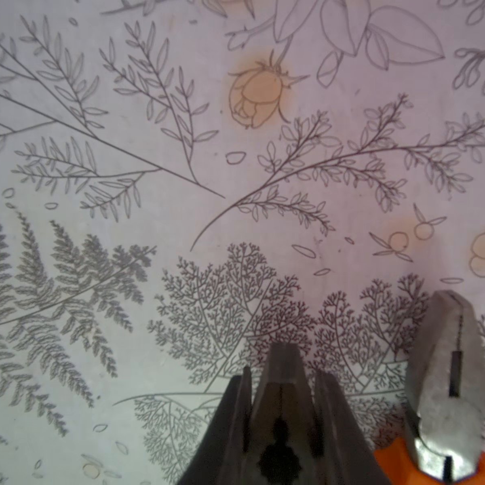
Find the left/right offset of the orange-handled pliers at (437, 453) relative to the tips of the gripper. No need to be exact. Right by 0.05 m
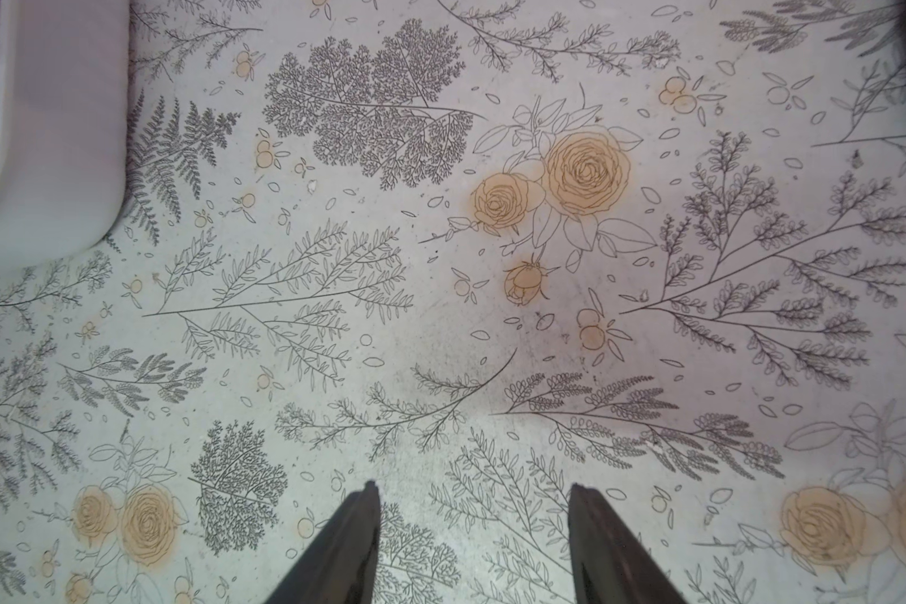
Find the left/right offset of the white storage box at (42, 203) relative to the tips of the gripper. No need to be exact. Left by 0.23 m
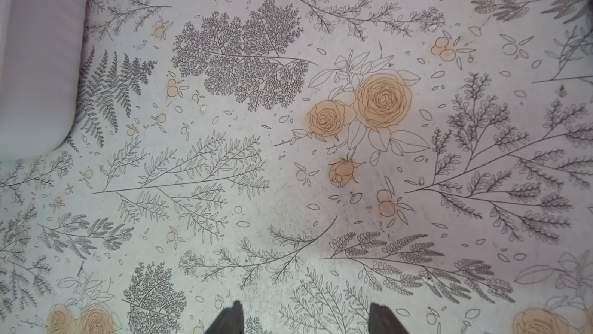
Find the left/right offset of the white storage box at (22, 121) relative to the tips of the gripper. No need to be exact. Left by 0.23 m
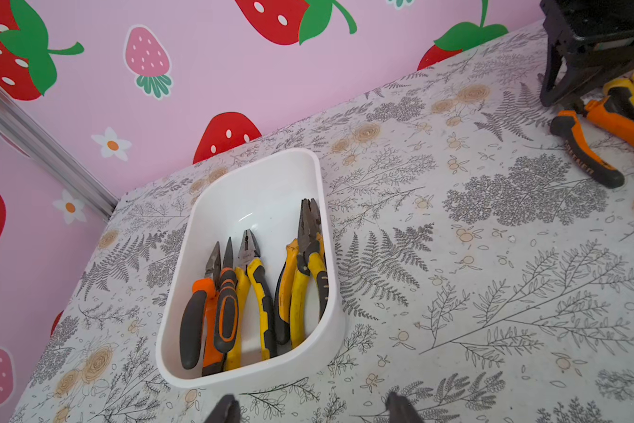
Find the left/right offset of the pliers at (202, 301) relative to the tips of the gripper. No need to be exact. Left by 0.11 m
